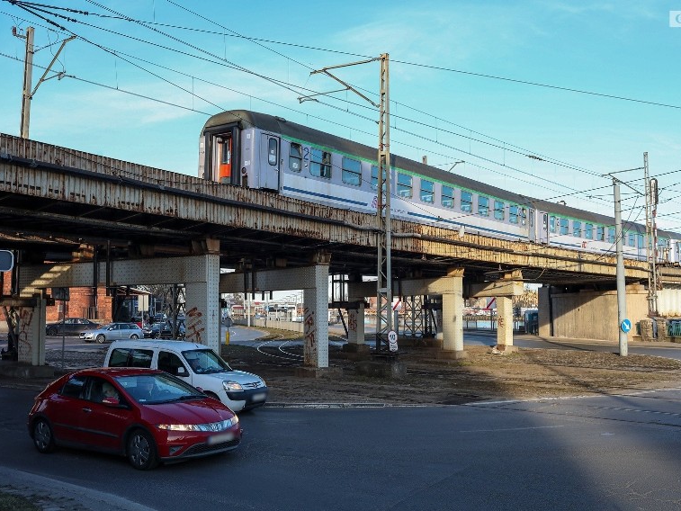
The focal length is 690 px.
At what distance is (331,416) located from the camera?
1549 centimetres

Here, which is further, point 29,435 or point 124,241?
point 124,241

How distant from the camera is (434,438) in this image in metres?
12.2

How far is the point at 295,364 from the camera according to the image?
107 feet

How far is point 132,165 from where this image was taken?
17832mm

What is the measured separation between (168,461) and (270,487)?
1.83 m

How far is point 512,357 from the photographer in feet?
122

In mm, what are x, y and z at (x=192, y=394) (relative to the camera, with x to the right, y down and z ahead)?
(-2373, 2223, 11100)

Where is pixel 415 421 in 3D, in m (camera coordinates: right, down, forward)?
(1.58, 3.51, 14.61)

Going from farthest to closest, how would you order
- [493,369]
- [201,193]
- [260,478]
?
[493,369], [201,193], [260,478]

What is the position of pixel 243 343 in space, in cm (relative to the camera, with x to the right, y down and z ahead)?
(-770, 695, 5493)

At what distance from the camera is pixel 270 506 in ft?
25.5

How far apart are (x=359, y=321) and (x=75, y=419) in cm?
3250

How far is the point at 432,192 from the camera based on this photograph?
107 ft

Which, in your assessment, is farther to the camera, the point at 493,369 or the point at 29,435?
the point at 493,369

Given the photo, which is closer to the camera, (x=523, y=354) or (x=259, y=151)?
(x=259, y=151)

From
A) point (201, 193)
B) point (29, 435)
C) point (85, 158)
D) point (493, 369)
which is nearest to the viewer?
point (29, 435)

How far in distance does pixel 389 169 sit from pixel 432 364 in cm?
1311

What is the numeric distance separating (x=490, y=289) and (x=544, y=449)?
32.6 m

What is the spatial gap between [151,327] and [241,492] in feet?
159

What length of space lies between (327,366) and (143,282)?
7.44 m

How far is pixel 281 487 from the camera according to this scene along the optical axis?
8637 mm

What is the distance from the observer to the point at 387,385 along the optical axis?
74.1 feet
